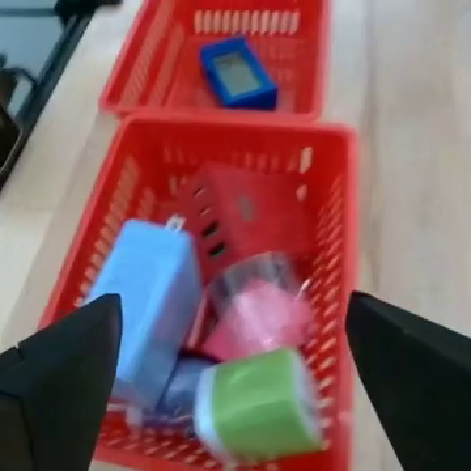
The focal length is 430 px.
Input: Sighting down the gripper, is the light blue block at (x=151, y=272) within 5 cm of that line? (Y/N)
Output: Y
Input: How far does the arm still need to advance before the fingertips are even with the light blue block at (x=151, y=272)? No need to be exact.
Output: 3 cm
